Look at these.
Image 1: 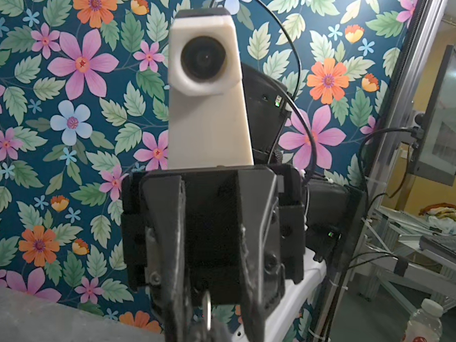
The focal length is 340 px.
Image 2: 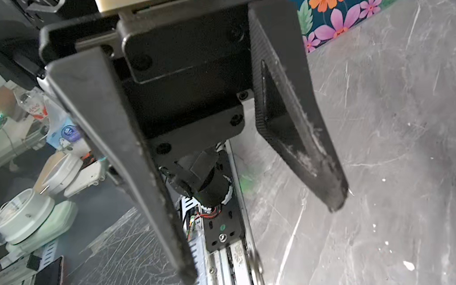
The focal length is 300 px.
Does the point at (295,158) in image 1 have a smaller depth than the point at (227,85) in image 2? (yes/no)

No

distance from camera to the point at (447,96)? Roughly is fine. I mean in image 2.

0.44 m

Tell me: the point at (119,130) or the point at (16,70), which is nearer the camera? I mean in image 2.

The point at (119,130)

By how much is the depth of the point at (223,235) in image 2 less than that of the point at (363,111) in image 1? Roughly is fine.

0.23 m

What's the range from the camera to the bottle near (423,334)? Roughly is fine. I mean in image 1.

0.81 m

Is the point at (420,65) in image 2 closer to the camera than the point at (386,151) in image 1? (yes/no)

Yes

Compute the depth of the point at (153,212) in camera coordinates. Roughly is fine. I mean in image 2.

0.09 m

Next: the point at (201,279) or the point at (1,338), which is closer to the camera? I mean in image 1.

The point at (201,279)

